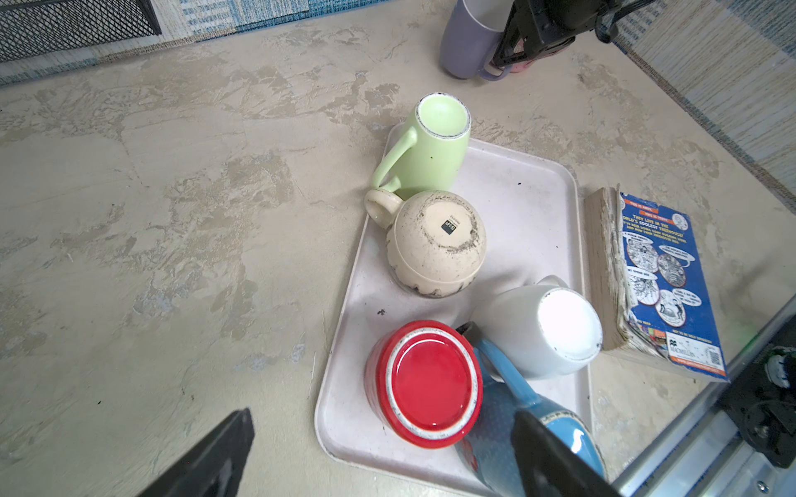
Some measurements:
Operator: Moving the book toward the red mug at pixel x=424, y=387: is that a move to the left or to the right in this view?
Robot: left
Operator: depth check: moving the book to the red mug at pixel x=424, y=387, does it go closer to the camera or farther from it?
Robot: closer
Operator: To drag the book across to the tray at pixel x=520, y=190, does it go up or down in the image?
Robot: up
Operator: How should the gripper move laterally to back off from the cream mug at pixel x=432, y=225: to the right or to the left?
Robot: left
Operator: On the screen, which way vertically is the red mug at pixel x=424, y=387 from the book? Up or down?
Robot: down
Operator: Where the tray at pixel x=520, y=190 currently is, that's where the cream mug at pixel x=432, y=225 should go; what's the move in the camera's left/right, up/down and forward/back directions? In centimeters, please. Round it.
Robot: 15 to the right / 5 up / 14 forward
